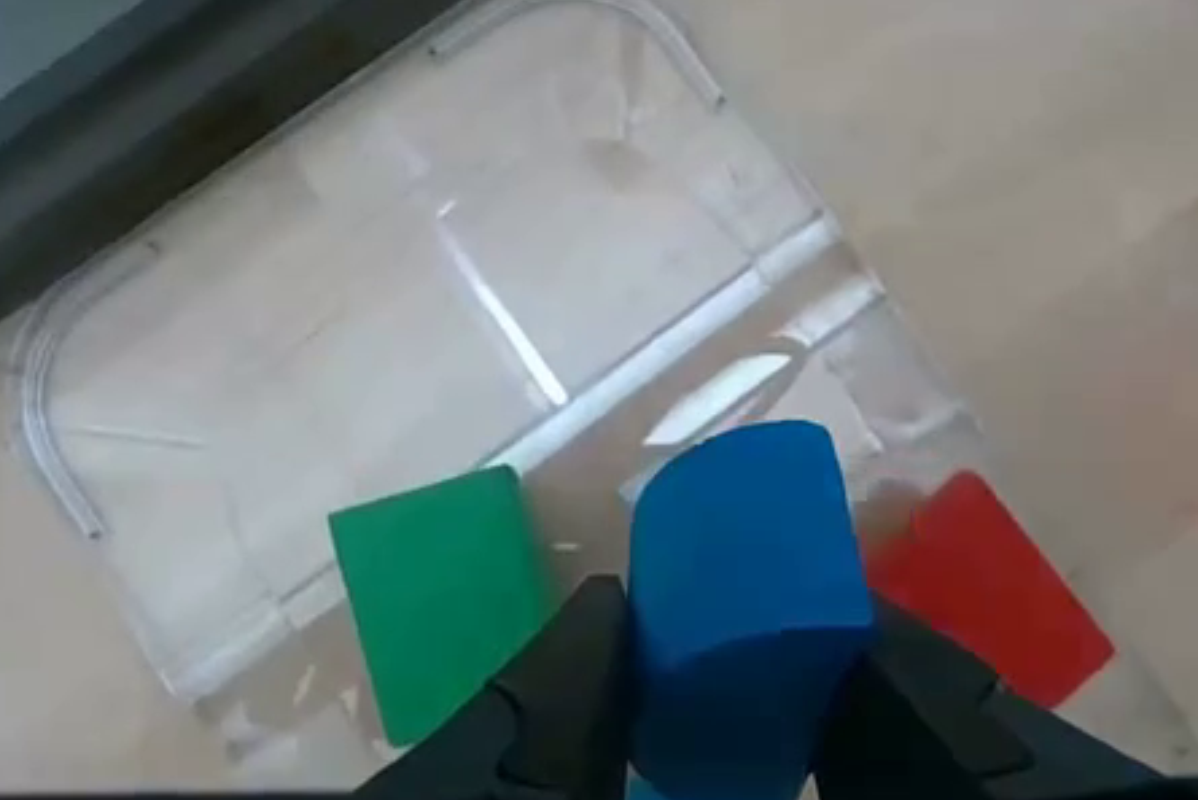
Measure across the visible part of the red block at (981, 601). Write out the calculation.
Real span: about 3.5 cm
Edge pixels: (914, 515), (1060, 702)
Apparent span = sqrt((1060 - 914)^2 + (702 - 515)^2) = 237 px
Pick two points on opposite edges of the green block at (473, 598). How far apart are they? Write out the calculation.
Real span: about 2.9 cm
Edge pixels: (358, 632), (547, 577)
Apparent span = sqrt((547 - 358)^2 + (632 - 577)^2) = 197 px
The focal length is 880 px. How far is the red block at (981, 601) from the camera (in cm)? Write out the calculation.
Depth = focal length * real span / apparent span = 880 * 3.5 / 237 = 13.0 cm
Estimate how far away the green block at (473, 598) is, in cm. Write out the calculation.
Depth = focal length * real span / apparent span = 880 * 2.9 / 197 = 13.0 cm
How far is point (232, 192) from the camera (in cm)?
16.1
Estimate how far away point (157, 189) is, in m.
0.16
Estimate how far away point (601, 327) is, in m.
0.16
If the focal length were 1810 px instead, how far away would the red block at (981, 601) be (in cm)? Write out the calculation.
Depth = focal length * real span / apparent span = 1810 * 3.5 / 237 = 26.7 cm
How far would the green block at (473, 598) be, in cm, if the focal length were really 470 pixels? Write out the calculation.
Depth = focal length * real span / apparent span = 470 * 2.9 / 197 = 6.9 cm
